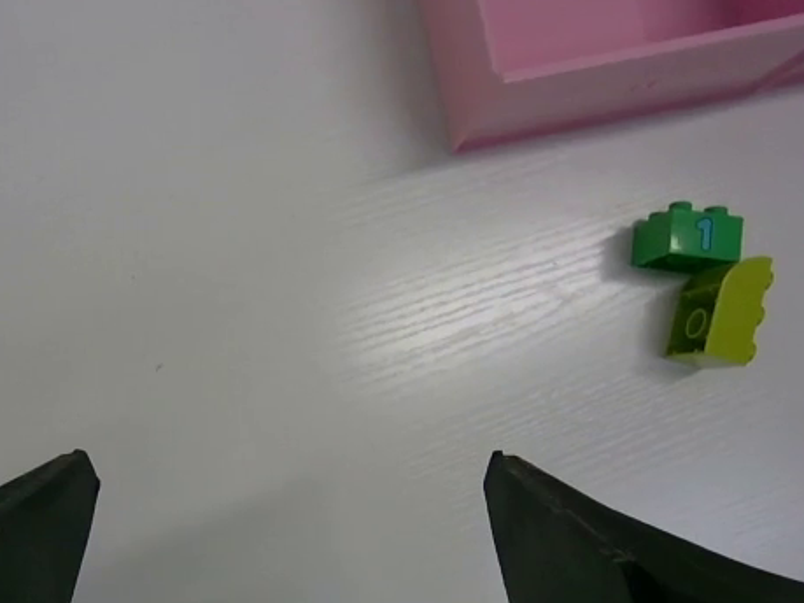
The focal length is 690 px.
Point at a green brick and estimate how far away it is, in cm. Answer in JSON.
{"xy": [684, 239], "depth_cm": 28.3}
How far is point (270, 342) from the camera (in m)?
0.30
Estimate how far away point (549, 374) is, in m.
0.31
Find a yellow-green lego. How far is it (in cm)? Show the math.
Location: (719, 318)
Edge pixels: (707, 364), (732, 266)
Size in pixels = sqrt((732 - 707)^2 + (364 - 266)^2) = 101 px
True size ≈ 4.2 cm
Distance from the camera = focal length * true size / size in pixels = 690 * 4.2 / 101 = 28.7 cm
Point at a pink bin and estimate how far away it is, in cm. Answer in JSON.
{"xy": [543, 46], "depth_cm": 31.1}
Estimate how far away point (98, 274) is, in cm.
30.0
